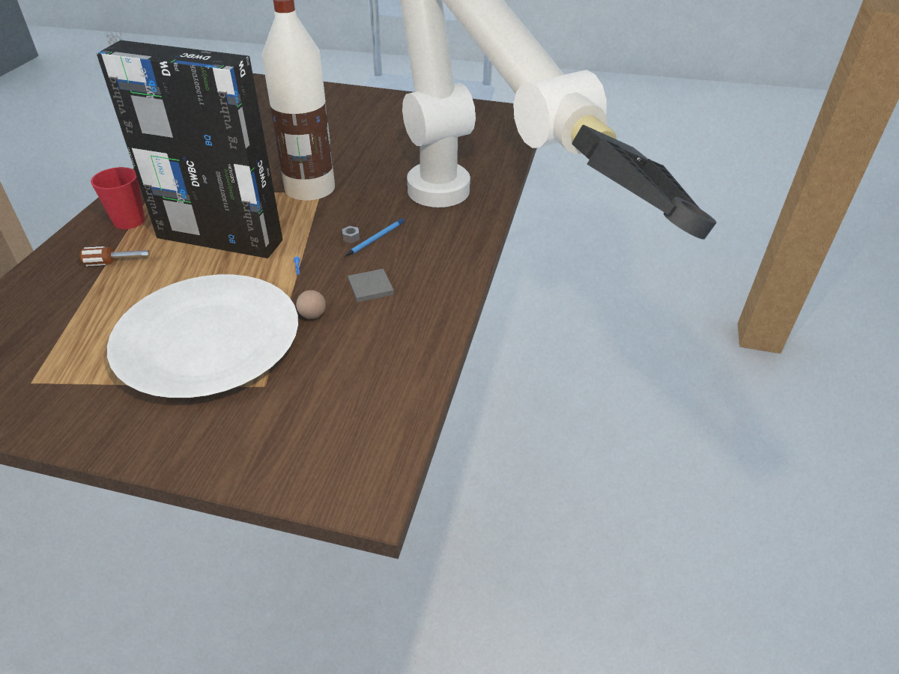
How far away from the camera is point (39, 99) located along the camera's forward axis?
10.768 ft

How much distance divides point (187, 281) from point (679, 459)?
4.208 feet

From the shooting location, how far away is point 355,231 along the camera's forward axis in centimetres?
109.9

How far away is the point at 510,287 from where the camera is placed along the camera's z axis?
7.418 ft

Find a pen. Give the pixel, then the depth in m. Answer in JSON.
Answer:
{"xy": [375, 237], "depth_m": 1.094}

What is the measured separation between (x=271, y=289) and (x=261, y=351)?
0.390 feet

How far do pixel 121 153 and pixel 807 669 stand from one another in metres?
2.955

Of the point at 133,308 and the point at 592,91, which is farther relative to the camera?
the point at 133,308

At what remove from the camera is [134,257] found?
1.039 metres

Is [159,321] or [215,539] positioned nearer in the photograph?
[159,321]

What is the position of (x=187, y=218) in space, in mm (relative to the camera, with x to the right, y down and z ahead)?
(-397, -180, 1048)

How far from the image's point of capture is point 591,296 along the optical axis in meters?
2.228

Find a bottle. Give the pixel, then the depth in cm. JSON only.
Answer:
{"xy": [298, 105], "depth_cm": 107.2}

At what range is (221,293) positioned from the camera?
3.208ft

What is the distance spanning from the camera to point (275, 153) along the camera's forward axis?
1.309 meters

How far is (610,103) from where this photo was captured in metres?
3.324

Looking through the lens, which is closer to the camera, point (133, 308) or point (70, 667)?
point (133, 308)

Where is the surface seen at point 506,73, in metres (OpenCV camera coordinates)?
(0.076, -0.350, 0.915)

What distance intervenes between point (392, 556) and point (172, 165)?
0.641m
